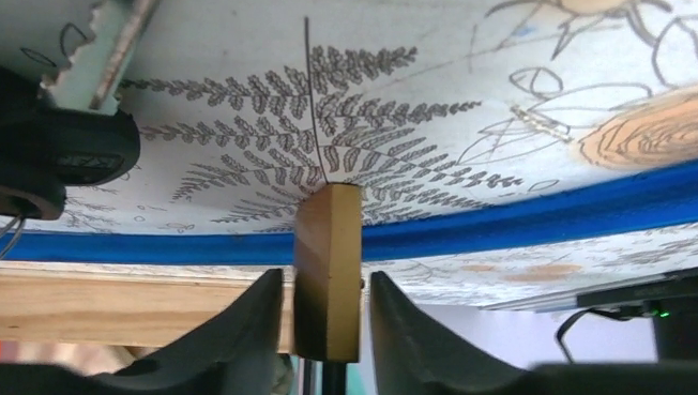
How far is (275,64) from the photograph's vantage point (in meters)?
0.07

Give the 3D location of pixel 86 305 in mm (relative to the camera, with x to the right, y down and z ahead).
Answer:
(-194, 80, 327)

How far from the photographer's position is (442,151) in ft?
0.33

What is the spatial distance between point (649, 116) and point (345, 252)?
2.76 inches

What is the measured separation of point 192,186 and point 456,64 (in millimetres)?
86

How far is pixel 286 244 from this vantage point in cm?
17.1

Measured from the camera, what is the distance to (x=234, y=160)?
10.8 centimetres

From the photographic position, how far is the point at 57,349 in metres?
0.35

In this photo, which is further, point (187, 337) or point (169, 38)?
point (187, 337)

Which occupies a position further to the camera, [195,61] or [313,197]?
[313,197]

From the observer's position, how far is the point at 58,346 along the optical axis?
0.35m

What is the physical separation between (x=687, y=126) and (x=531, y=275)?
20.6cm

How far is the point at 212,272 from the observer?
306 mm

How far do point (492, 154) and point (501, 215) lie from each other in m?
0.04

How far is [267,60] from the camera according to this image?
0.224 ft

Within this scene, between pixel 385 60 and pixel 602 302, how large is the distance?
34.4cm

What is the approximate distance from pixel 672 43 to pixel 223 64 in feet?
0.20

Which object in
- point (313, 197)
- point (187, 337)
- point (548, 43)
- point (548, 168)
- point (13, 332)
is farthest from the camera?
point (13, 332)

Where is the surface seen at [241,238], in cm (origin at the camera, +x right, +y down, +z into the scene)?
(-4.2, 1.6, 17.7)

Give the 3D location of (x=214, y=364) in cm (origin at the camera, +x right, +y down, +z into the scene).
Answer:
(-2.1, 2.6, 7.1)

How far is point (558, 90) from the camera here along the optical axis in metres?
0.07

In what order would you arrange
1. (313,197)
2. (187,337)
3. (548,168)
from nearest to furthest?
1. (187,337)
2. (548,168)
3. (313,197)

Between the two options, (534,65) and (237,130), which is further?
(237,130)
